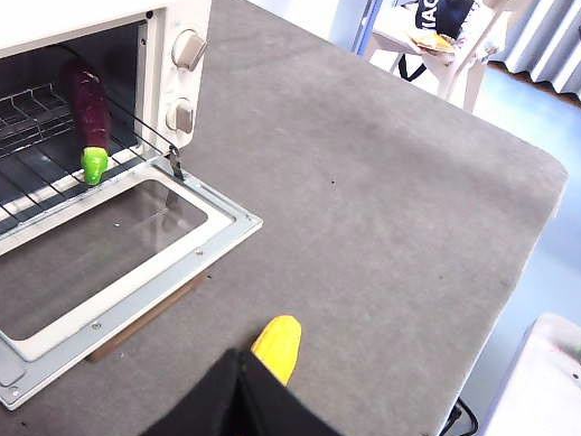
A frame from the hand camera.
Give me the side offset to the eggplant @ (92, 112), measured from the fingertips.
Left: 14.1 centimetres
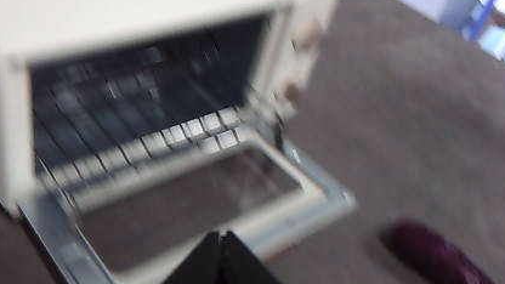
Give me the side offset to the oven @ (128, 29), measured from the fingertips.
Left: 7.4 centimetres
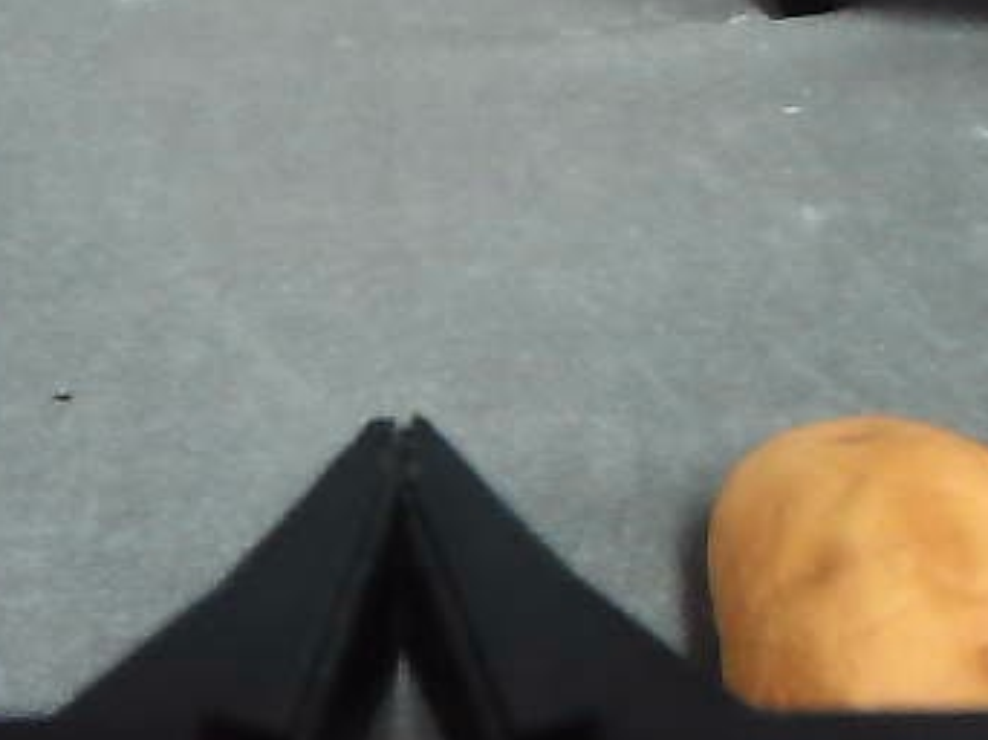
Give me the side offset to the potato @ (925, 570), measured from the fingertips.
Right: 7.3 centimetres
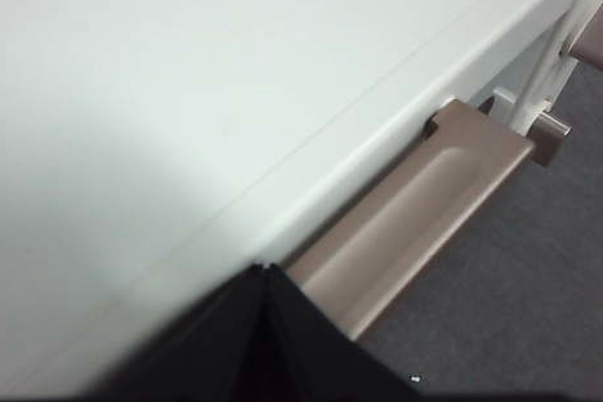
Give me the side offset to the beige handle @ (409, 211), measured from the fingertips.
Right: 3.6 centimetres
